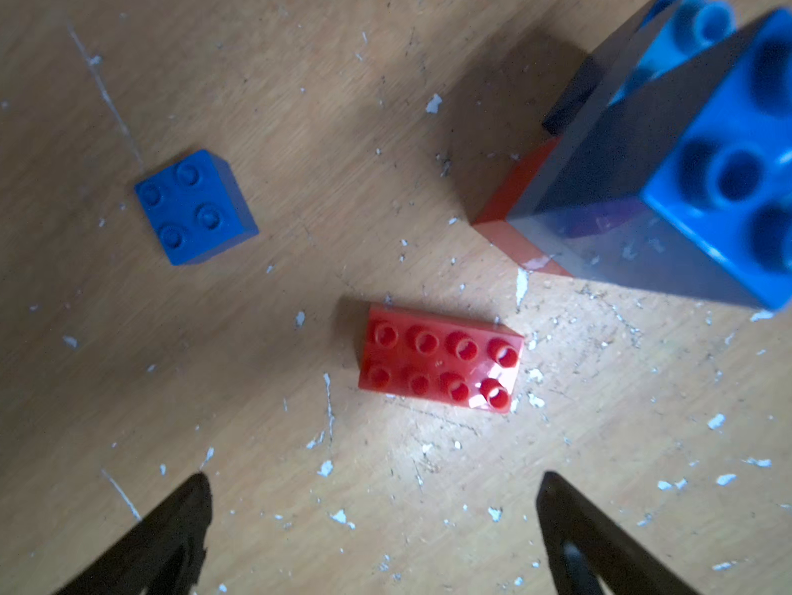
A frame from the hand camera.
Which way would a fan aimed from the dark blue square lego brick at pixel <193, 203> at the red block at pixel <433, 358> push the air, right or left as seen by the camera? right
Does a push to the right in the image carry the red block at pixel <433, 358> toward or away from the dark blue square lego brick at pixel <193, 203>? away from
After rotating the image 180 degrees, would the dark blue square lego brick at pixel <193, 203> be shown higher than the red block at pixel <433, 358>? no
